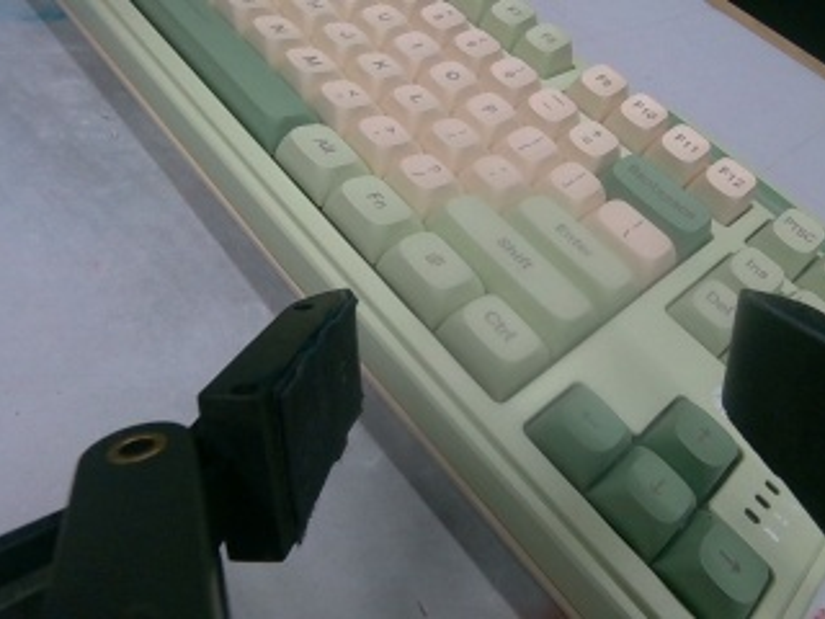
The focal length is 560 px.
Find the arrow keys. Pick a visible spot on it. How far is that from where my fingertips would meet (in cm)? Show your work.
Where the fingertips would meet: at (543, 342), depth ≈ 11.2 cm
Arrow keys: at (656, 470), depth ≈ 11.7 cm
Forward = object depth - fingertip depth = 11.7 - 11.2 = 0.5 cm
Right of the fingertips ≈ 2.4 cm
Down from the fingertips ≈ 2.7 cm
Straight-line distance = √(forward² + right² + down²) = √(0.5² + 2.4² + 2.7²) = 3.6 cm
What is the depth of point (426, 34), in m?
0.20
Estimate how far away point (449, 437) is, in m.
0.12
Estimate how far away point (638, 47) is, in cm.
32.0
